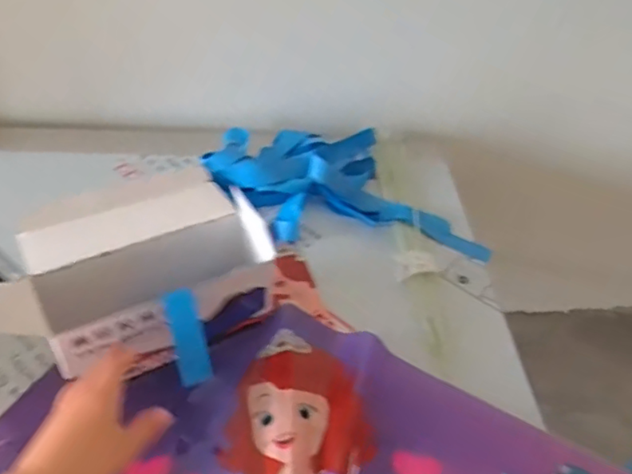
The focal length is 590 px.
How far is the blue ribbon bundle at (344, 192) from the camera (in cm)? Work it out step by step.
Opposite edges: (201, 156), (489, 257)
Actual size ~ 41.5 cm
Apparent size = sqrt((489 - 201)**2 + (257 - 156)**2) = 305 px
Depth = focal length * actual size / apparent size = 590 * 41.5 / 305 = 80.3 cm
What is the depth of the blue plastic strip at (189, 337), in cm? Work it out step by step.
Opposite edges: (176, 289), (200, 383)
Actual size ~ 8.4 cm
Apparent size = sqrt((200 - 176)**2 + (383 - 289)**2) = 97 px
Depth = focal length * actual size / apparent size = 590 * 8.4 / 97 = 51.1 cm
